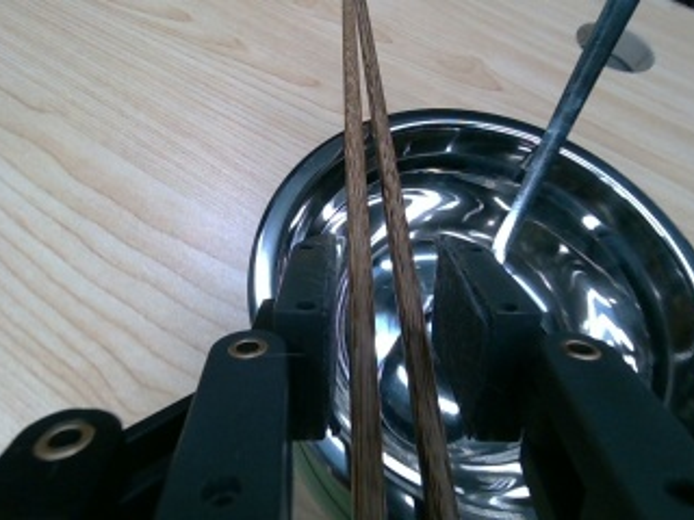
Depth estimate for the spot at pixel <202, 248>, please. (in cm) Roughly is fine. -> 19 centimetres
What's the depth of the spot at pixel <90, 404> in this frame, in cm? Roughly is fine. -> 15 centimetres
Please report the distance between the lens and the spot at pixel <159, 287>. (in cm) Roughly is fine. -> 18 centimetres
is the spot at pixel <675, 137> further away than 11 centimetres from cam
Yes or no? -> yes
